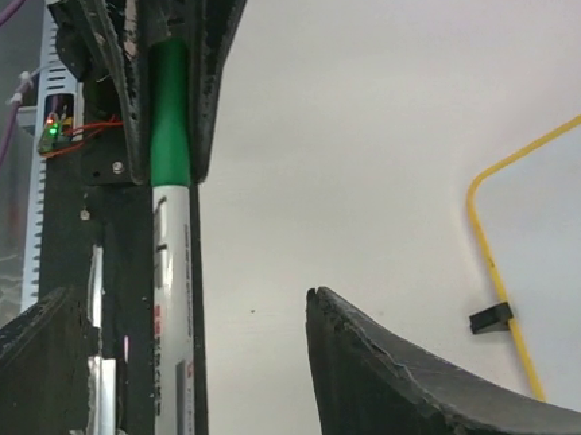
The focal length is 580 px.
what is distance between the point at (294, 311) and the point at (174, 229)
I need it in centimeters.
33.5
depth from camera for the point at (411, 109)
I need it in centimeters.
58.1
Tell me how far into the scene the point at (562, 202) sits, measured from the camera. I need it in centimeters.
45.8
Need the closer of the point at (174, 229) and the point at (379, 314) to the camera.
point at (174, 229)
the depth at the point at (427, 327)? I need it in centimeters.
48.5
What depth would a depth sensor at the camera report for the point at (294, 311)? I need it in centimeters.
48.0
